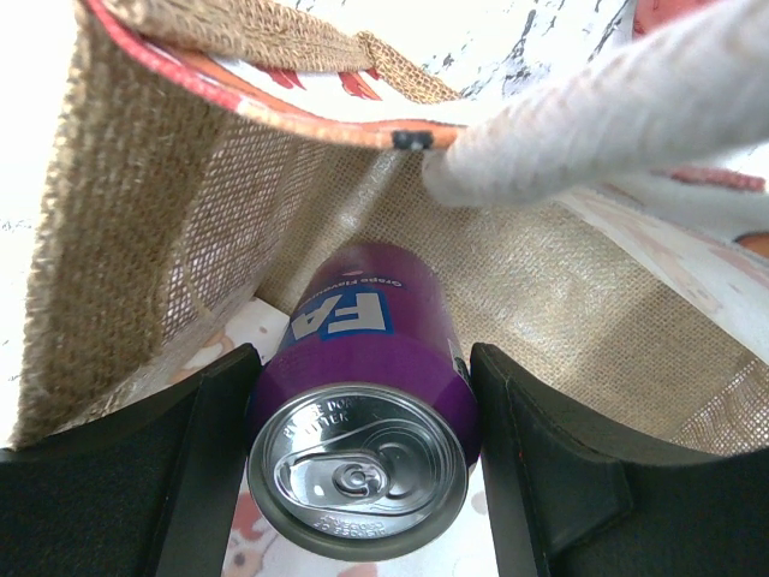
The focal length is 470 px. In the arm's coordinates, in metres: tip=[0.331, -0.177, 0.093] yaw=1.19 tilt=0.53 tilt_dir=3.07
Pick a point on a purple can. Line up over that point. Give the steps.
Purple can: at (364, 408)
Going straight down, the gripper lands at: (366, 353)
Gap right in the image ≈ 0.010 m
Gap up in the image ≈ 0.012 m, after correcting for the viewing angle (in raw pixels, the point is below the landing spot)
Image right, in the arm's axes = (cos(yaw), sin(yaw)) = (cos(1.19), sin(1.19)) = (0.372, 0.928)
Image up, in the arm's axes = (-sin(yaw), cos(yaw)) = (-0.928, 0.372)
Move = gap right · image right + gap up · image up = 0.010 · (0.372, 0.928) + 0.012 · (-0.928, 0.372) = (-0.007, 0.014) m
New position = tip + move = (0.331, -0.177) + (-0.007, 0.014) = (0.324, -0.163) m
Length of the move = √((-0.007)² + 0.014²) = 0.016 m
Lined up before the move (within 0.02 m)? 0.016 < 0.02, so yes
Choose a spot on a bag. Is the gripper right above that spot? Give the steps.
Bag: at (207, 179)
Going straight down, the gripper lands at: (366, 353)
Gap right in the image ≈ -0.023 m
Gap up in the image ≈ 0.058 m
Image right, in the arm's axes = (cos(yaw), sin(yaw)) = (cos(1.19), sin(1.19)) = (0.372, 0.928)
Image up, in the arm's axes = (-sin(yaw), cos(yaw)) = (-0.928, 0.372)
Move = gap right · image right + gap up · image up = -0.023 · (0.372, 0.928) + 0.058 · (-0.928, 0.372) = (-0.062, 0.000) m
New position = tip + move = (0.331, -0.177) + (-0.062, 0.000) = (0.269, -0.177) m
Length of the move = √((-0.062)² + 0.000²) = 0.062 m
Lined up (within 0.02 m)? 0.062 ≥ 0.02, so no
